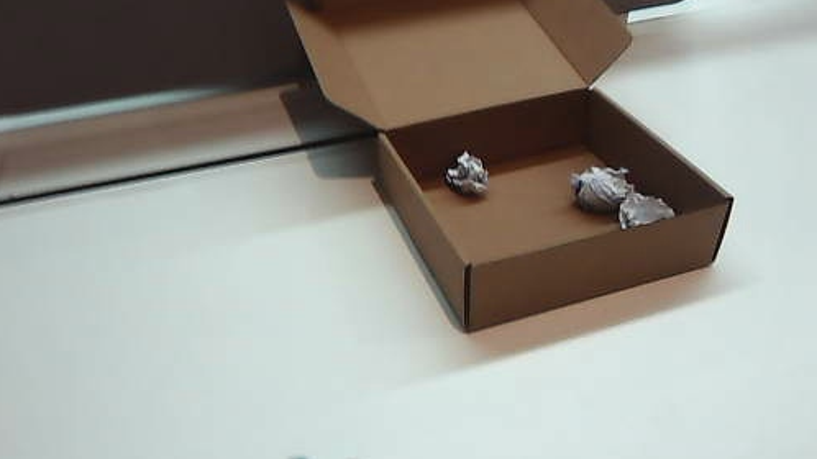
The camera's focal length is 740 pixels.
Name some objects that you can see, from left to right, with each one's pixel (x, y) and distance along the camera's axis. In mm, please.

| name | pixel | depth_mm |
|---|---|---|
| crumpled foil ball | [470, 176] | 638 |
| crumpled foil ball | [601, 189] | 605 |

